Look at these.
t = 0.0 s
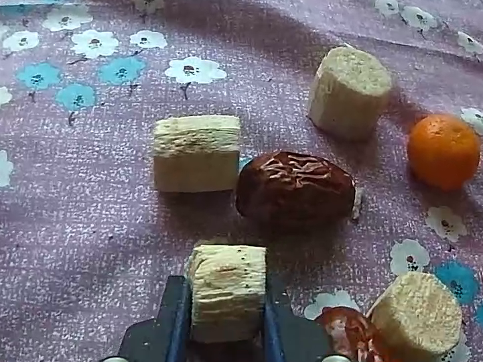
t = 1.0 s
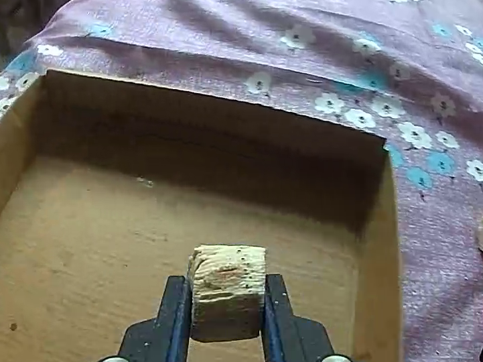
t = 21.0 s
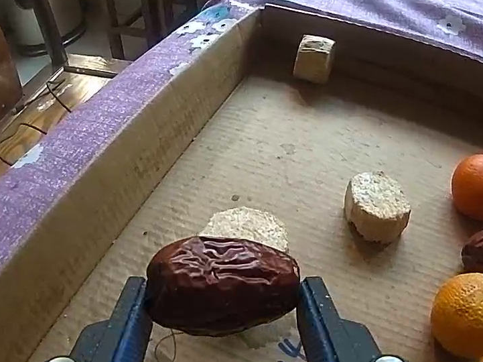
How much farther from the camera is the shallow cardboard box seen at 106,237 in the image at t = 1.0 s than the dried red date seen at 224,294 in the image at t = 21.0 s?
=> 0.099 m.
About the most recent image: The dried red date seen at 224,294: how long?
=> Approximately 0.042 m.
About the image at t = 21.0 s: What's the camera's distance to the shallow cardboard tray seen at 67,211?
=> Approximately 0.149 m.
